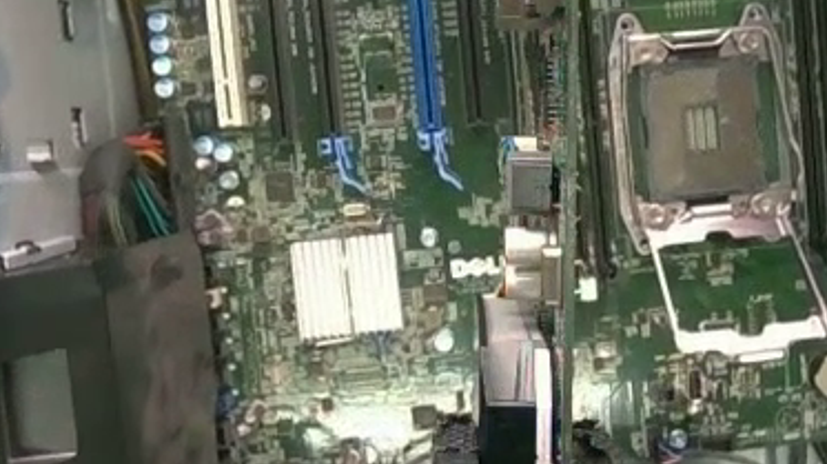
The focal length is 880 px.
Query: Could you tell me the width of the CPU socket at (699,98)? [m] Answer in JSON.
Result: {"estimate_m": 0.080}
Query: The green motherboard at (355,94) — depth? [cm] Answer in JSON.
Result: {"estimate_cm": 37.1}
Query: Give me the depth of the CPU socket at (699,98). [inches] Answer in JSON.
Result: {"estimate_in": 14.8}
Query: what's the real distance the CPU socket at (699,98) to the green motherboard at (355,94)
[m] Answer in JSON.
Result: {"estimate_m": 0.147}
